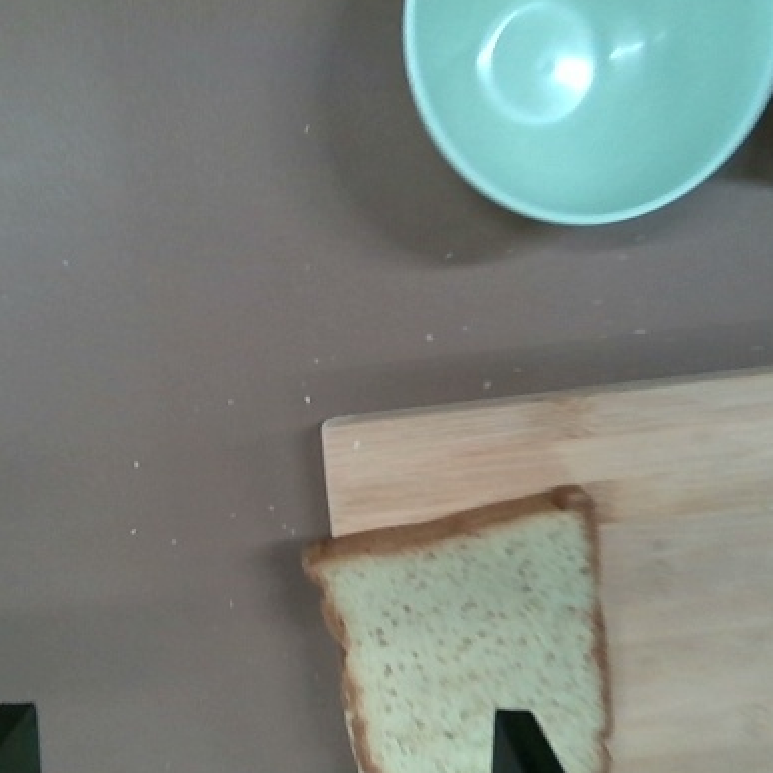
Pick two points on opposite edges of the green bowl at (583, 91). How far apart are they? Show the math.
Real span ≈ 11.3 cm
Opposite edges: (413, 93), (769, 93)
Span in the image = 769 - 413 = 356 px
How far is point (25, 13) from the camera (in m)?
0.282
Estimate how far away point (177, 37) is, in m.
0.285
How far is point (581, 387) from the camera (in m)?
0.321
